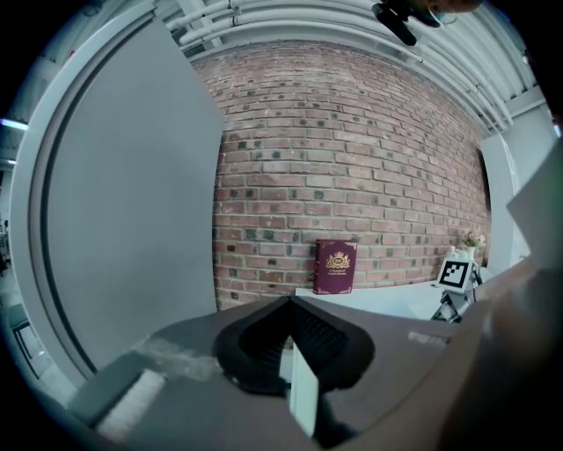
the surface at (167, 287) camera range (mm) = 266
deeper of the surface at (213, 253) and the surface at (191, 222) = surface at (213, 253)
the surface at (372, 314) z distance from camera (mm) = 64
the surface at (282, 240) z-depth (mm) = 539
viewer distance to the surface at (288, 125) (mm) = 518
